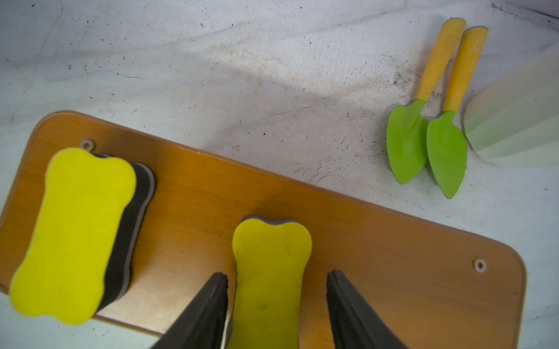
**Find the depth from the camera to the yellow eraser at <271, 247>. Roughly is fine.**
~0.09 metres.

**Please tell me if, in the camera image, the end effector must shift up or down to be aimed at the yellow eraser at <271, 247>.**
Up.

